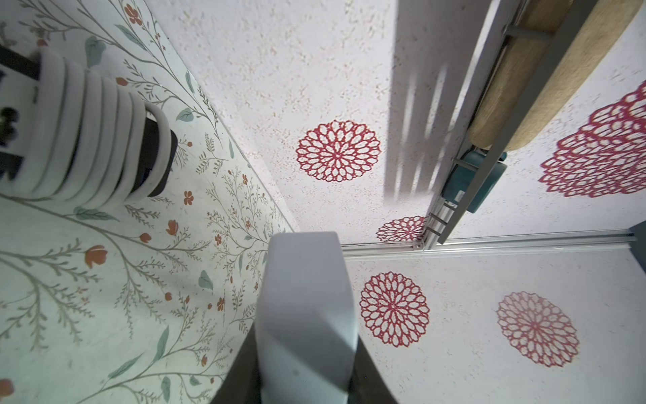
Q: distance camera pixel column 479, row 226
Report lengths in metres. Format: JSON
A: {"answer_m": 0.663}
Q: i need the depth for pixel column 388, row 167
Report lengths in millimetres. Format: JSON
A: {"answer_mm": 473}
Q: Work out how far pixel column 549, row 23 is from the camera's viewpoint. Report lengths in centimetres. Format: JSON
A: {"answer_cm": 16.3}
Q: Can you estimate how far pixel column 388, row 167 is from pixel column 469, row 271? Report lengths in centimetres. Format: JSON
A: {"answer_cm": 51.2}
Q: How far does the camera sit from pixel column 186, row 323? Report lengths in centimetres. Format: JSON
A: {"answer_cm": 23.3}
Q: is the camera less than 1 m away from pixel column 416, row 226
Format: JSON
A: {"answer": true}
